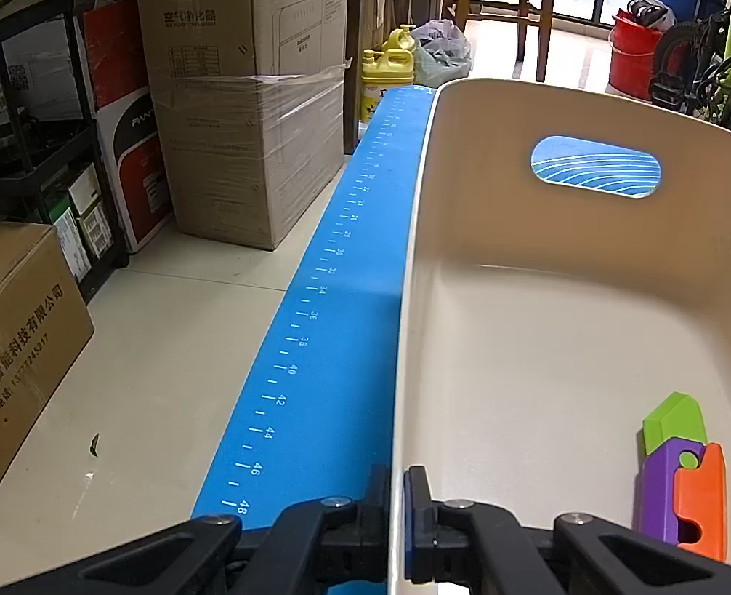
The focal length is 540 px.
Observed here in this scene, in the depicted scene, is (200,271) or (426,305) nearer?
(426,305)

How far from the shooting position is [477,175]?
302mm

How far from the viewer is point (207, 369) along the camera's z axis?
882 millimetres

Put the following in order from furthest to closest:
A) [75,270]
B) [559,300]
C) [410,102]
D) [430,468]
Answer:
[75,270], [410,102], [559,300], [430,468]

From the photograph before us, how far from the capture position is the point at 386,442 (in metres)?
0.242

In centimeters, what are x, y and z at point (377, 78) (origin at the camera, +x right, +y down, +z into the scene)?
(2.7, -61.4, 143.2)

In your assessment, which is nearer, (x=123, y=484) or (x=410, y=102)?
(x=410, y=102)

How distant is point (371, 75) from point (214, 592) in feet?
4.923

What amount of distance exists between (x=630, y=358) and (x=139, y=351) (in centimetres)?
84.1

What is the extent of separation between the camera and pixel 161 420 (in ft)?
2.631

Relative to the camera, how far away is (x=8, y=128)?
2.560 feet

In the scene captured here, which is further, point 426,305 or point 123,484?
point 123,484

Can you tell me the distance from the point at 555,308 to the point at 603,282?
4.6cm

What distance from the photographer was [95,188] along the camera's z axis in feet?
3.122

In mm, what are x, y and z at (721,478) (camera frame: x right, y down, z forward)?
(160, 79, 196)

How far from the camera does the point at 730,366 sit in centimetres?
26.6

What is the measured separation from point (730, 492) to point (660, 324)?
12.0cm

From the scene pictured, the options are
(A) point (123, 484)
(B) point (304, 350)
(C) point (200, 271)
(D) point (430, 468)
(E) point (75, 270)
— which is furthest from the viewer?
(C) point (200, 271)

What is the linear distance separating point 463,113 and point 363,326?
0.127m

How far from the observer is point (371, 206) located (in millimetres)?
384

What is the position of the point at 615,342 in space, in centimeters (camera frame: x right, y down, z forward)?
(14.3, 2.4, 28.9)

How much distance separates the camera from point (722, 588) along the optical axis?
56 mm

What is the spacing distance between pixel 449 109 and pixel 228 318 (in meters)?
0.776
